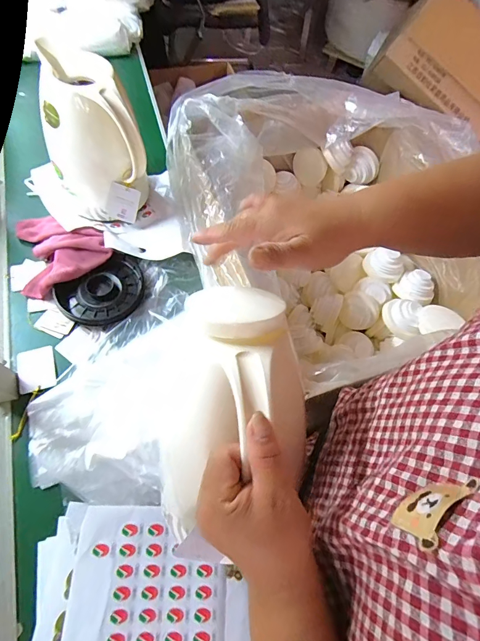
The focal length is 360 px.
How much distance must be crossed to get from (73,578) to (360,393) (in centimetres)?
41.7

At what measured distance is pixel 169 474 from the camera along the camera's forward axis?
416mm

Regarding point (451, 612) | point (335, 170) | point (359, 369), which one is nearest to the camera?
point (451, 612)

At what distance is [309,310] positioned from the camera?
2.630ft

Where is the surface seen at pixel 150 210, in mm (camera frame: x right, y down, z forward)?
(-178, -219, 711)

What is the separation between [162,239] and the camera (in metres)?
0.664

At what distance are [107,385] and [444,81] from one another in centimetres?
182.9

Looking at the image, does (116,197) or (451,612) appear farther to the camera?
(116,197)

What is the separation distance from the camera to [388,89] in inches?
69.49

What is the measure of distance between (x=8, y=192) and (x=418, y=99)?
5.985ft

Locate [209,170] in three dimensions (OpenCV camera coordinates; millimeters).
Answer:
(-52, -256, 609)

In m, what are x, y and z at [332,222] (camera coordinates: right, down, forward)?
(0.075, -0.080, 0.288)

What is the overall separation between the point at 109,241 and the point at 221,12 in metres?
1.638

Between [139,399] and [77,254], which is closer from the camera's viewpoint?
[139,399]

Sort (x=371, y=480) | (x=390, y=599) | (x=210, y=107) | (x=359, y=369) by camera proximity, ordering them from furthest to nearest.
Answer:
(x=210, y=107) → (x=359, y=369) → (x=371, y=480) → (x=390, y=599)

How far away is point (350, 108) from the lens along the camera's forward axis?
74.1cm

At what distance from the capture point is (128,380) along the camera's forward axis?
0.541m

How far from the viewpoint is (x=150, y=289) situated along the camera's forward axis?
63.2cm

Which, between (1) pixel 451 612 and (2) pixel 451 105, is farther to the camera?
(2) pixel 451 105

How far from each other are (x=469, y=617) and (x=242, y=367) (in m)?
0.182

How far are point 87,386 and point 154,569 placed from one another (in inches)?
10.30

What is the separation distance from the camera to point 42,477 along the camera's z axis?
0.481m

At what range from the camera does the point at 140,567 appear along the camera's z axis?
0.448 meters
